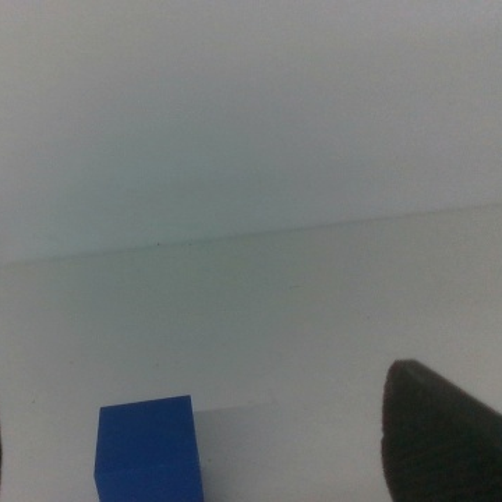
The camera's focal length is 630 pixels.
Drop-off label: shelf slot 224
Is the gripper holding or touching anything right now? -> No, the gripper doesn't appear to be holding or touching anything.
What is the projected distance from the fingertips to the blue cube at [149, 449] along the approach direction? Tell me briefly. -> Close to 15.3cm.
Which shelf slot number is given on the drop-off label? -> The drop-off label gives shelf slot 224.
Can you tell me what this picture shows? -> A blue block sits on a plain, pale surface in front of a pale wall, with a dark gripper finger reaching in from the lower right.
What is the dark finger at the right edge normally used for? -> It is normally used for gripping and picking up objects.
